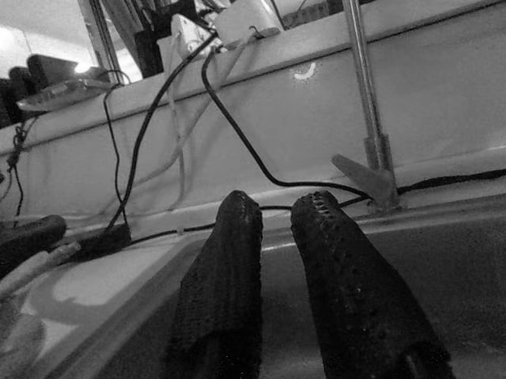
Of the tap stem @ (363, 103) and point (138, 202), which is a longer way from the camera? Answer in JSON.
{"value": "point (138, 202)"}
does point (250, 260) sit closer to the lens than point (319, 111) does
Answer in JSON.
{"value": true}
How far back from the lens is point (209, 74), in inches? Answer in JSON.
{"value_in": 15.8}
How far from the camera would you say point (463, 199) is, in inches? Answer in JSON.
{"value_in": 13.4}
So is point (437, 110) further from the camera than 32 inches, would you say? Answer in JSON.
{"value": false}
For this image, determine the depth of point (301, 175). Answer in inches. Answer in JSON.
{"value_in": 16.7}
